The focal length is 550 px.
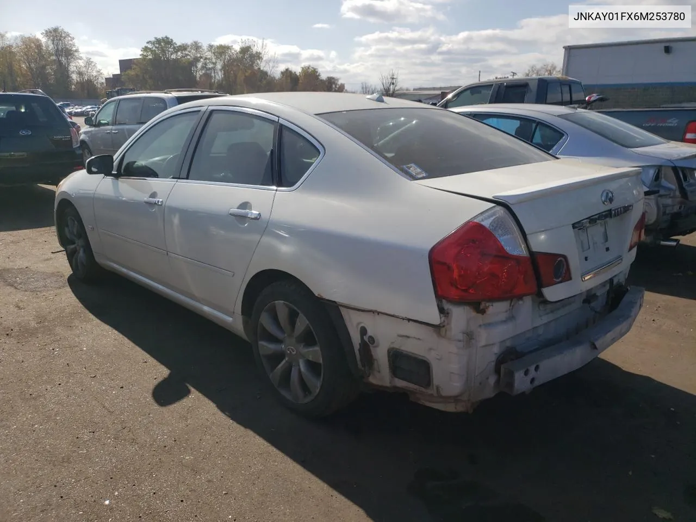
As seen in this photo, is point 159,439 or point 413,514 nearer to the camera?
point 413,514

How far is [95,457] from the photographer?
2764 mm

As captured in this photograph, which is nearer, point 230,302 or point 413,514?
point 413,514

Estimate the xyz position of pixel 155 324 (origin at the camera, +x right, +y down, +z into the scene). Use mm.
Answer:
(-1534, 508, 4391)

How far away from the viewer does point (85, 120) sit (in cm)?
1212

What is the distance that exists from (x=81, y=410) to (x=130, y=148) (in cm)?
221

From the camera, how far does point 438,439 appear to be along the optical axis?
287 cm

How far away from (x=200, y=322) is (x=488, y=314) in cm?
284

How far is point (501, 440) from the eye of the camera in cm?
285

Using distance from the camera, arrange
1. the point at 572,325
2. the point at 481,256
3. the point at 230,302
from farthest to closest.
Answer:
the point at 230,302
the point at 572,325
the point at 481,256

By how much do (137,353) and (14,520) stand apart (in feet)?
5.25

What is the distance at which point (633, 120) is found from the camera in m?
8.00

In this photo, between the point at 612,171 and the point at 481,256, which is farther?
the point at 612,171

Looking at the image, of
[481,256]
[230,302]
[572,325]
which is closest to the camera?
[481,256]

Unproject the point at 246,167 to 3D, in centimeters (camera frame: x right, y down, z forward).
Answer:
(-62, -57, 335)

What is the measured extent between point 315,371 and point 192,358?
4.17 ft

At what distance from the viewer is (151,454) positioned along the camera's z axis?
2.78 m

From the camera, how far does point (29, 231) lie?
7.55 meters

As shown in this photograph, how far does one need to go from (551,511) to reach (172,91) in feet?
35.1

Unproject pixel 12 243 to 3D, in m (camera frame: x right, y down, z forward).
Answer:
(-4.20, -0.21, 6.89)

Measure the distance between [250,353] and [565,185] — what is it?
241 centimetres

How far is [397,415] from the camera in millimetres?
3107

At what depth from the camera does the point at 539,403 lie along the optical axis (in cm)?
319
